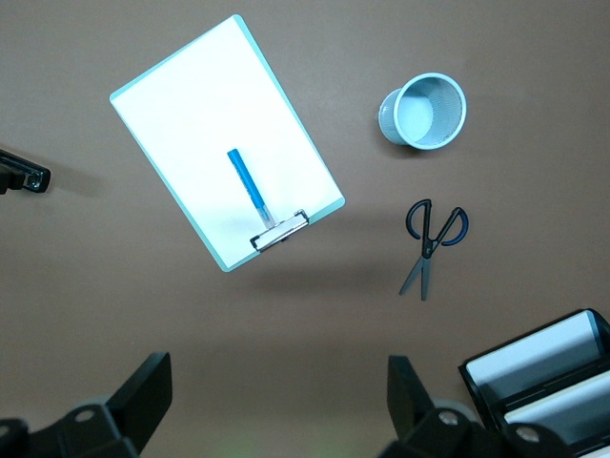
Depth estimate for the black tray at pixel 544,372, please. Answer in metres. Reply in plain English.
From the viewpoint of this photo, the black tray at pixel 544,372 is 0.604 m away.
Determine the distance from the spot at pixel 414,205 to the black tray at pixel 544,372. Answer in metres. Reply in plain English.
The distance of the spot at pixel 414,205 from the black tray at pixel 544,372 is about 0.358 m.
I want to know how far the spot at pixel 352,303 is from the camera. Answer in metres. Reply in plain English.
Measured from the camera, the spot at pixel 352,303 is 0.600 m away.
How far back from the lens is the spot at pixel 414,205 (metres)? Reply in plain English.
The depth at the spot at pixel 414,205 is 0.566 m.
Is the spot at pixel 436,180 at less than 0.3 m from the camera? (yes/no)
No.
